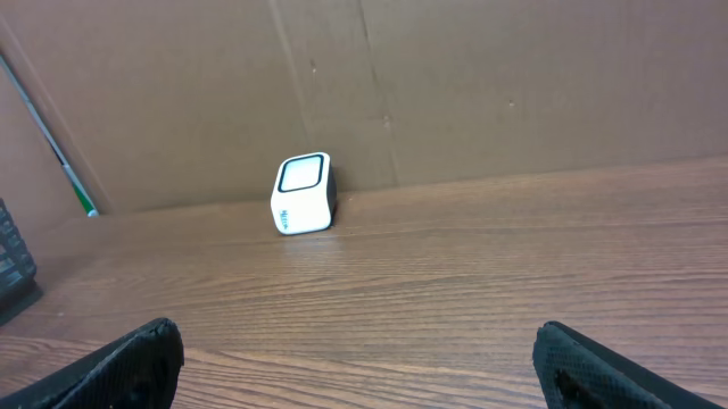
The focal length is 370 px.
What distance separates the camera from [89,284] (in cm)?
58.3

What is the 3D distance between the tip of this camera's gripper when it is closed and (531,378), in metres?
0.24

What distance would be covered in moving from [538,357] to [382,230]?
43.0 centimetres

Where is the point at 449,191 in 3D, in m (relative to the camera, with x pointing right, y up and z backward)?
(0.141, 0.018, -0.584)

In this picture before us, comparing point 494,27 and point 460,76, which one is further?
point 460,76

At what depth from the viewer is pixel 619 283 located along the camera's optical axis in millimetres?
333

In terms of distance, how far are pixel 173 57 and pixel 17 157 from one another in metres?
0.59

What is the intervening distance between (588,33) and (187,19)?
0.62 m

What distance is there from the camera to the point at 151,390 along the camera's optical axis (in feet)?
0.27

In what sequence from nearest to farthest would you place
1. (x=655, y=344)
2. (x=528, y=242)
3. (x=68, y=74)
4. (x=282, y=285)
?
(x=655, y=344), (x=528, y=242), (x=282, y=285), (x=68, y=74)

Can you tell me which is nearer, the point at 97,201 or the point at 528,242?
the point at 528,242

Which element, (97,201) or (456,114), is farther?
(97,201)

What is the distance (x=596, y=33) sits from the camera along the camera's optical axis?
46.9 cm

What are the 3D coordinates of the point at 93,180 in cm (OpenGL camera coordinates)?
(-66.4, 5.7, -91.0)

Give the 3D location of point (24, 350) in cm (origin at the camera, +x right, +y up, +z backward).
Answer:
(-42.1, -18.5, -45.9)

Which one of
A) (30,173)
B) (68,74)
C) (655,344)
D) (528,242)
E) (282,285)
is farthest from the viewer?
(30,173)

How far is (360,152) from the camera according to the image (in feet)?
2.13

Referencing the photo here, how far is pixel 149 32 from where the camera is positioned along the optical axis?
665 millimetres

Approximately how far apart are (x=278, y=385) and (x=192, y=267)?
11.90 inches

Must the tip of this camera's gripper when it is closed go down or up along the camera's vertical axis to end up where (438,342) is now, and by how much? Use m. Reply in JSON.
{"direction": "down", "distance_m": 0.087}

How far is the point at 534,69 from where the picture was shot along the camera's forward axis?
0.51 metres

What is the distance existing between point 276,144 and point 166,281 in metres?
0.30

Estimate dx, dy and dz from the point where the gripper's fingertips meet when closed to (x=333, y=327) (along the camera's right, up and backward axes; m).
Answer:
(-0.027, -0.090, -0.274)

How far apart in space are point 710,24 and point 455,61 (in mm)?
293

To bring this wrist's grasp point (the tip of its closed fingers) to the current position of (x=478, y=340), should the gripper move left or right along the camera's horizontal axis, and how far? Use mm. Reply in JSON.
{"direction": "right", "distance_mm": 100}

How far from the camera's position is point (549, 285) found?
0.35 metres

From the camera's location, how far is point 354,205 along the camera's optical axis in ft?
2.04
